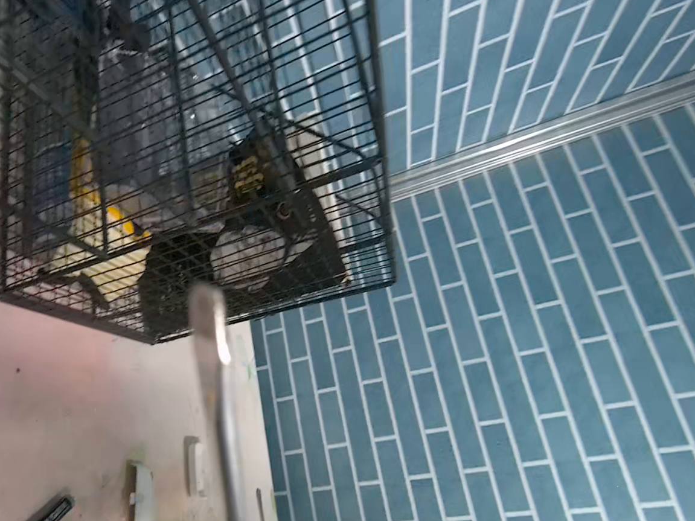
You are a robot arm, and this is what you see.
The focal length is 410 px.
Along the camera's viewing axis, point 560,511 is 25.0in out.
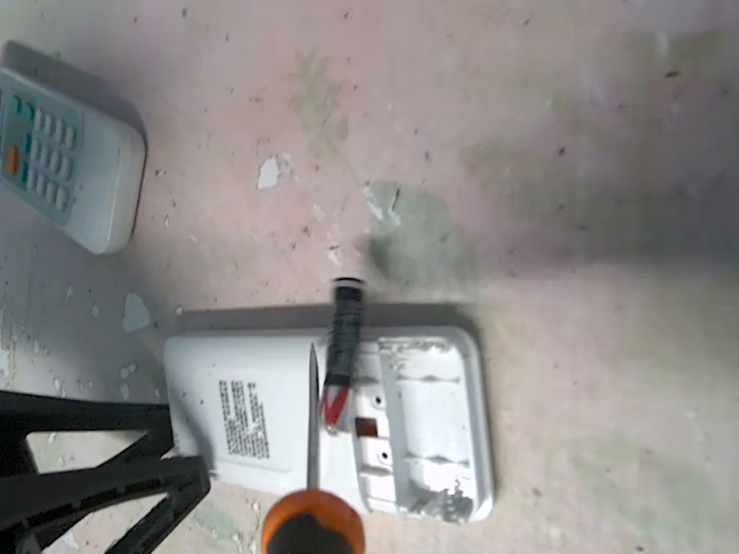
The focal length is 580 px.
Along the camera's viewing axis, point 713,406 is 5.8in out.
